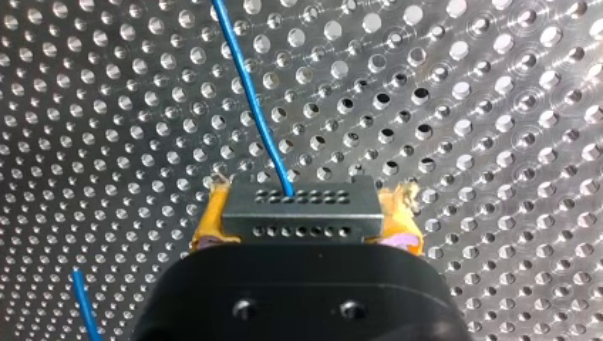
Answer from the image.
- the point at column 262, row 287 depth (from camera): 7.5cm.
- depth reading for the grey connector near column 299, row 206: 11.6cm.
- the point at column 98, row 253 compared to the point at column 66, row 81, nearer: The point at column 66, row 81.
